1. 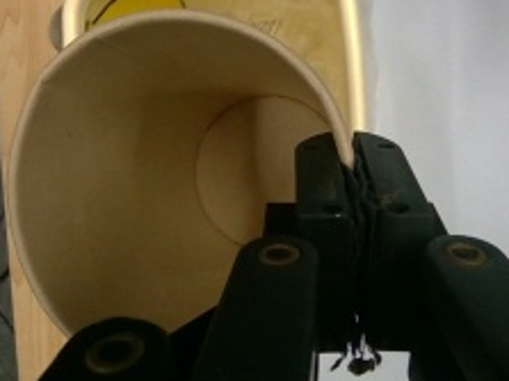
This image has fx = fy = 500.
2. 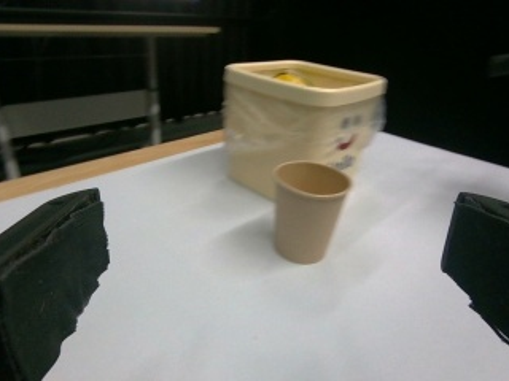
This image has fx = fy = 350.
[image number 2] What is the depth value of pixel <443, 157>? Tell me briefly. Pixel <443, 157> sits 63.9 cm from the camera.
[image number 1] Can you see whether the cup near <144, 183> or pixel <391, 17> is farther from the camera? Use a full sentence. Of the cup near <144, 183> and pixel <391, 17>, the one with the larger depth is pixel <391, 17>.
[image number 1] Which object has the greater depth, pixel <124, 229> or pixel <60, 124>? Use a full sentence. When pixel <124, 229> and pixel <60, 124> are compared by camera distance, the farther is pixel <124, 229>.
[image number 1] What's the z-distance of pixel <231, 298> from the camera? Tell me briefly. The depth of pixel <231, 298> is 6.7 cm.
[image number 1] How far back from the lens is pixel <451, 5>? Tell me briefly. The photo places pixel <451, 5> at a depth of 35.3 cm.
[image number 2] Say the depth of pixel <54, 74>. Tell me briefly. The z-distance from the camera to pixel <54, 74> is 177.5 cm.
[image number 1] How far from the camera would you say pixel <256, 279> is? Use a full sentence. From where the picture was taken, pixel <256, 279> is about 7.0 cm away.
